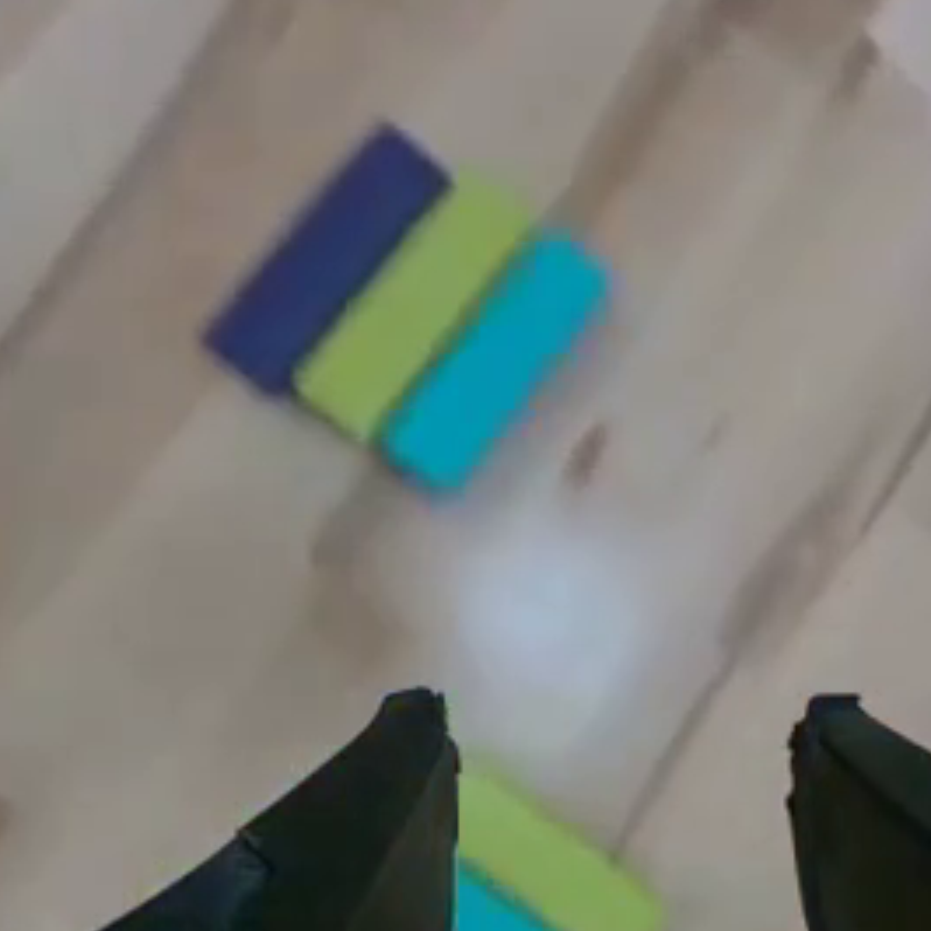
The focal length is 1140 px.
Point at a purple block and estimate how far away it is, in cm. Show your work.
Pixel: (348, 232)
Edges: (240, 368), (416, 145)
Apparent span = sqrt((416 - 240)**2 + (368 - 145)**2) = 284 px
True span ~ 7.4 cm
Depth = focal length * true span / apparent span = 1140 * 7.4 / 284 = 29.7 cm
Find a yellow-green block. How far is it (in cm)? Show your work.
Pixel: (418, 302)
Edges: (327, 415), (506, 191)
Apparent span = sqrt((506 - 327)**2 + (415 - 191)**2) = 287 px
True span ~ 7.7 cm
Depth = focal length * true span / apparent span = 1140 * 7.7 / 287 = 30.6 cm
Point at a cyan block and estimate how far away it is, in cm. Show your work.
Pixel: (470, 393)
Edges: (409, 475), (585, 253)
Apparent span = sqrt((585 - 409)**2 + (475 - 253)**2) = 283 px
True span ~ 7.7 cm
Depth = focal length * true span / apparent span = 1140 * 7.7 / 283 = 31.0 cm
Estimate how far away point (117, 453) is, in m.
0.294
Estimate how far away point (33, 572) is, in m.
0.290
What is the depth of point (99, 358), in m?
0.293
